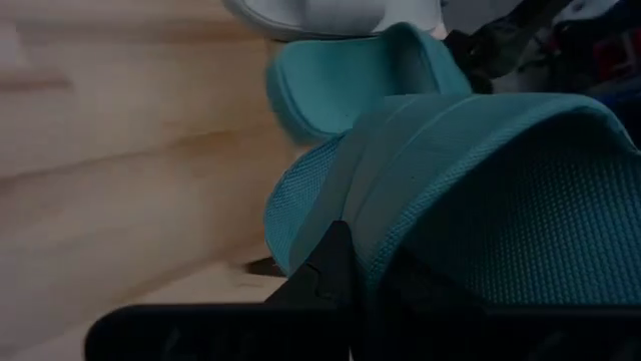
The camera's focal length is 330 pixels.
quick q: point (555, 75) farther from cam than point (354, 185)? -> yes
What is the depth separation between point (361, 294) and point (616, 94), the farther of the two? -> around 1876 mm
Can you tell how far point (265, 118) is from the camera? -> around 426 mm
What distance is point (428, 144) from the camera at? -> around 89 mm
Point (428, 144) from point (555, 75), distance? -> around 3456 mm
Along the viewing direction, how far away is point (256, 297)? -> around 383 mm
